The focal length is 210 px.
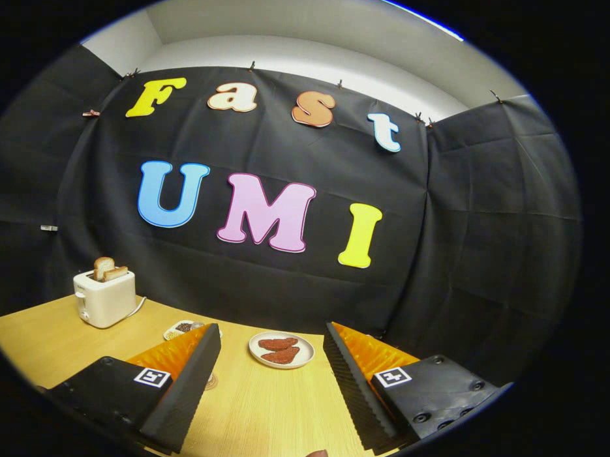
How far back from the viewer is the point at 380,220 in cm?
89.1

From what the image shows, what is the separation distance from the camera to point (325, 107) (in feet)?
2.875

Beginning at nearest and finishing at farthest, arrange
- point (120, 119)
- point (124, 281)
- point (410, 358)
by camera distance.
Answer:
point (410, 358) < point (124, 281) < point (120, 119)

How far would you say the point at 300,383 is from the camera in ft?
1.290

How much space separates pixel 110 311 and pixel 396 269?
3.675 ft

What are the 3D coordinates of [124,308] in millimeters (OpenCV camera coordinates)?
(-576, 295, 462)

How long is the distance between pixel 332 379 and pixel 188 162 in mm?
1007

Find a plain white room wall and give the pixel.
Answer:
(271, 51)

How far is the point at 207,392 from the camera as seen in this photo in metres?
0.282

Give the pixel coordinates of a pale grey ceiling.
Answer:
[323, 21]

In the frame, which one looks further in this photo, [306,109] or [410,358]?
[306,109]

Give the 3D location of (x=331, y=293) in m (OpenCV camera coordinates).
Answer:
(0.117, 0.307, 0.845)

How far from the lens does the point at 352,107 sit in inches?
35.52

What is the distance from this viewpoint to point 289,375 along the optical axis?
1.383ft

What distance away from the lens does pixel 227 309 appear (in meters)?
0.764

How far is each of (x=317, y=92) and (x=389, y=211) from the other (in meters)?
0.754

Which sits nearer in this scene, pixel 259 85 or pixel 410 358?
pixel 410 358

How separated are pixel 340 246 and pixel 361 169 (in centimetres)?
39.3

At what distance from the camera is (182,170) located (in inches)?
29.13
